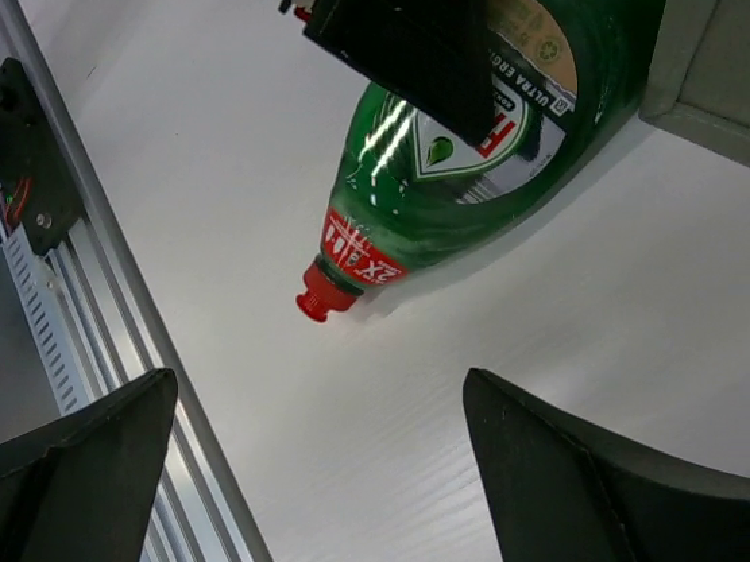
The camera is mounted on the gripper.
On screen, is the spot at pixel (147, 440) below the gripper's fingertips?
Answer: Yes.
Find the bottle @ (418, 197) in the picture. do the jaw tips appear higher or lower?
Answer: Lower.
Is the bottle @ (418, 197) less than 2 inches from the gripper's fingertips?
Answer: No.
